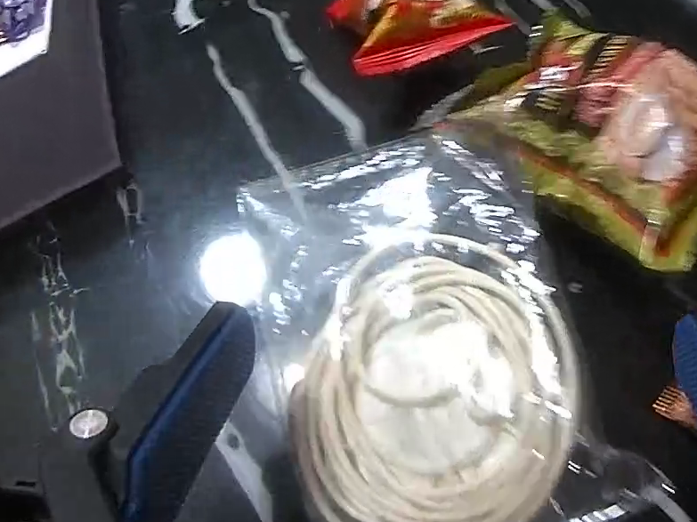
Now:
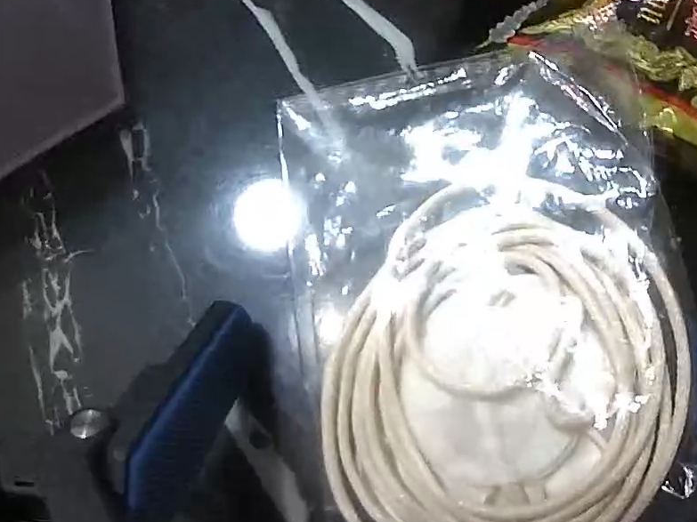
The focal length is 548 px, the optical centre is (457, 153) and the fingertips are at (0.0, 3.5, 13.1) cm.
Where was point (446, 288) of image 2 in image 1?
[384, 323]
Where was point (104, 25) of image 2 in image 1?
[100, 95]
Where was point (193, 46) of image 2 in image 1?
[178, 118]
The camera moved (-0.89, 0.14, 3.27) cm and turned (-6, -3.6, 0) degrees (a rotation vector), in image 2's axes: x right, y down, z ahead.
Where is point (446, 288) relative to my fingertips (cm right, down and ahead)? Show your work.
Same point in image 1: (384, 323)
Lens distortion: too large to triangulate
Depth: about 10.3 cm
Right of the camera = (x - centre x) * depth / focal length = (446 - 457) * 10.3 / 548 = -0.2 cm
Down from the camera = (y - centre y) * depth / focal length = (288 - 153) * 10.3 / 548 = 2.5 cm
From the fingertips = (right, down, depth) - fingertips = (-0.2, 2.5, 10.3) - (0.0, 3.5, 13.1) = (-0.2, -1.0, -2.8) cm
Would the fingertips close on that exact spot? maybe
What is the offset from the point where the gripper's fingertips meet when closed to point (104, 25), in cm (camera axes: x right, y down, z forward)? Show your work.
Same point in image 1: (100, 95)
Lens distortion: too large to triangulate
Depth: about 15.2 cm
Right of the camera: about -11.8 cm
Down from the camera: about -4.3 cm
From the fingertips = (right, down, depth) - fingertips = (-11.8, -4.3, 15.2) - (0.0, 3.5, 13.1) = (-11.8, -7.8, 2.1) cm
Would the fingertips close on that exact spot? no
